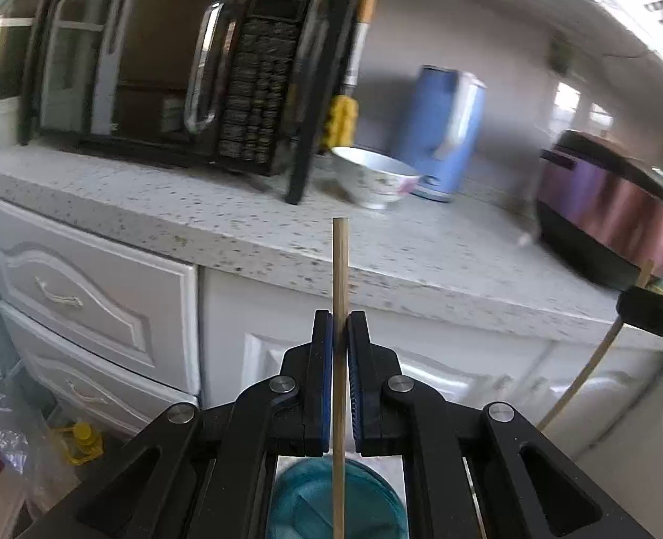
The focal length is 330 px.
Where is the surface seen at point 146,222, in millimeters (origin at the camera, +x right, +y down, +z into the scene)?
(-182, -43, 282)

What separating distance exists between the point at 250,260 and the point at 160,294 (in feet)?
0.39

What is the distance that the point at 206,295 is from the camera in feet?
1.13

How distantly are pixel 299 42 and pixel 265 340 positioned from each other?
0.34 metres

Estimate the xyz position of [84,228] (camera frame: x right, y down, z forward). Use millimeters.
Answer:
(-278, -40, 289)

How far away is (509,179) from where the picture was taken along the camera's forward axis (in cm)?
70.1

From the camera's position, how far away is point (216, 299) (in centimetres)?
34.6

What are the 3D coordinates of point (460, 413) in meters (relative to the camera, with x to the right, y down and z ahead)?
(0.032, 0.037, 0.073)

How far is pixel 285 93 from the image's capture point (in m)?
0.31

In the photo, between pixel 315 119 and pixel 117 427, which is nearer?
pixel 315 119

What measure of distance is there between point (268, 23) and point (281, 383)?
35.3 cm

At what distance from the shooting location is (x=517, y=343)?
0.36m

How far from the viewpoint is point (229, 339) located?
1.234 ft

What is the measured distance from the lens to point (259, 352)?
38.6 cm

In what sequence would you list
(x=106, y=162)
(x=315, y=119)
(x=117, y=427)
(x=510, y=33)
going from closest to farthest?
1. (x=315, y=119)
2. (x=106, y=162)
3. (x=117, y=427)
4. (x=510, y=33)

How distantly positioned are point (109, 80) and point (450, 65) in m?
0.80

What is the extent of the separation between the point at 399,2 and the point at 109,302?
77.5 cm

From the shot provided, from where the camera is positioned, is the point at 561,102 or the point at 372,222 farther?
the point at 561,102

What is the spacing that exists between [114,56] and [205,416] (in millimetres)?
843

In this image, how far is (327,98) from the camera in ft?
1.05

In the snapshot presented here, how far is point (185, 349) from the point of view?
14.23 inches

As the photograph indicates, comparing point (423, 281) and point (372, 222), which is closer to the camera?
point (423, 281)

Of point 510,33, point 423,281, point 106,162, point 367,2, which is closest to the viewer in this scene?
point 423,281
